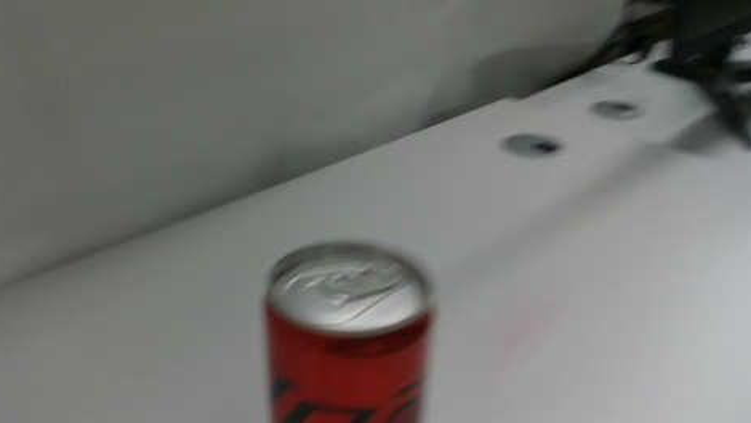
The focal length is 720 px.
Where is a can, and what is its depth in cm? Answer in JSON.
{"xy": [346, 420], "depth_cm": 21.5}
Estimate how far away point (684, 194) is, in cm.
50.7
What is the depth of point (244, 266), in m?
0.453
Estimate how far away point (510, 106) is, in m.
0.624
